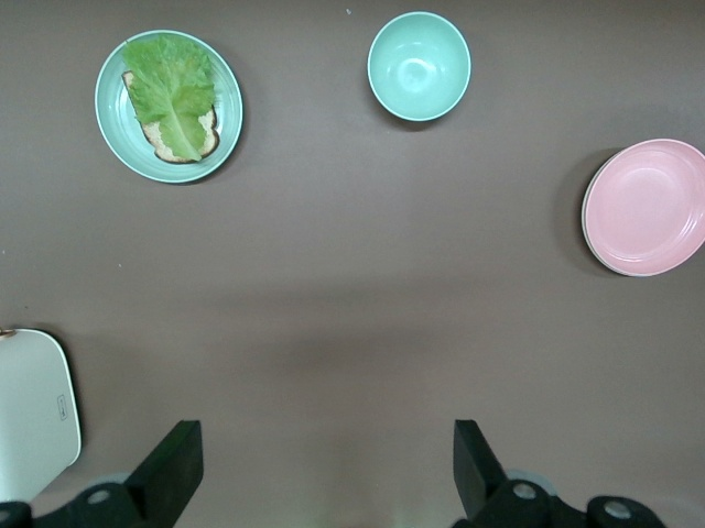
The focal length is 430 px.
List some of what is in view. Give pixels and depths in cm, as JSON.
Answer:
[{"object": "pink plate", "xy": [644, 206], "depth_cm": 63.1}]

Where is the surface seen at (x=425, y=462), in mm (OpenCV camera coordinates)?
(116, 322, 705)

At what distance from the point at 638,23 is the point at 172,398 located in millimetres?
887

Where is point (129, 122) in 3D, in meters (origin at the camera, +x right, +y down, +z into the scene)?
(-0.318, -0.206, 0.595)

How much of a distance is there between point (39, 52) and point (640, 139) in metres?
0.864

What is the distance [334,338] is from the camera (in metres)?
0.665

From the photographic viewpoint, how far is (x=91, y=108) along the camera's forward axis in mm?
601

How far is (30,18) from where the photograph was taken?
1.901ft

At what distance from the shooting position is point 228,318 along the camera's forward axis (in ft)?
2.153

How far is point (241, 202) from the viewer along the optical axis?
0.627 metres

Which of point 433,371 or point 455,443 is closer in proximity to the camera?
point 455,443

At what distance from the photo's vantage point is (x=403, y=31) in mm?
562

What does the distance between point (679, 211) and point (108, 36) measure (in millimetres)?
860

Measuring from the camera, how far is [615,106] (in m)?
0.613

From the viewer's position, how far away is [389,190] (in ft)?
2.060

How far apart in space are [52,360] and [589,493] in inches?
35.07

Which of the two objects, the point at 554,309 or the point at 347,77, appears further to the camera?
the point at 554,309
